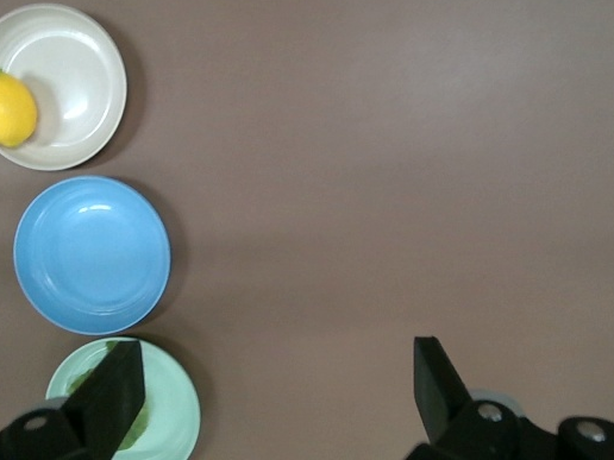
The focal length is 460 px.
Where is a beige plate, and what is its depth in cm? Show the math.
Location: (75, 69)
Opposite edges: (14, 9), (83, 162)
Span in pixels = √((83 − 14)² + (162 − 9)²) = 168 px
Physical span ≈ 17.7 cm
Distance = focal length × physical span ÷ span in pixels = 460 × 17.7 ÷ 168 = 48.5 cm
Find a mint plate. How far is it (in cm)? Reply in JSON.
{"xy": [175, 413], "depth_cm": 52.9}
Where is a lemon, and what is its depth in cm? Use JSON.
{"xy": [2, 109], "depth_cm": 46.7}
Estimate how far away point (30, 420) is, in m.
0.103
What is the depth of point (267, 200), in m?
0.509
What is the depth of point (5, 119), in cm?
46.9
